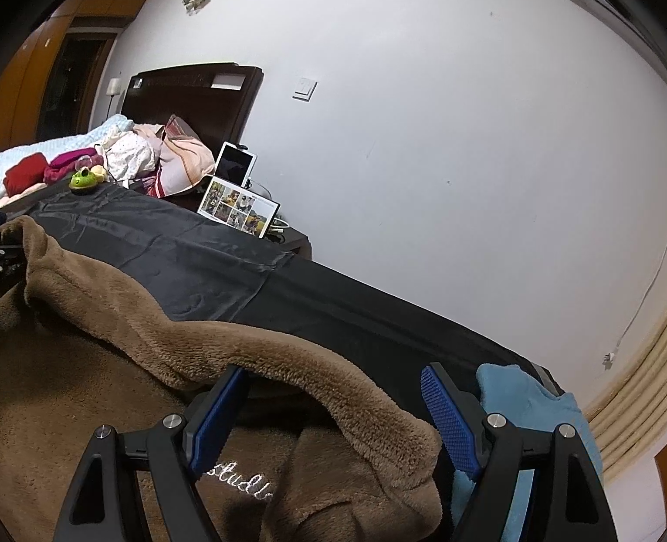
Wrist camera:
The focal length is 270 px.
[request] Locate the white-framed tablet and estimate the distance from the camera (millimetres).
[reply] column 235, row 163, 885 millimetres
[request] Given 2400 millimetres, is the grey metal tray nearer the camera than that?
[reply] can't see any grey metal tray
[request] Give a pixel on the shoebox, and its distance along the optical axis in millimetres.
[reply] not in this picture
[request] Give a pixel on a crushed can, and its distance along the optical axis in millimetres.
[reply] not visible
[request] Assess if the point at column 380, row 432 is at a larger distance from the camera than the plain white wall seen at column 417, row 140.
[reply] no
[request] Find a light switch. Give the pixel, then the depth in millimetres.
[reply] column 305, row 88, 886 millimetres
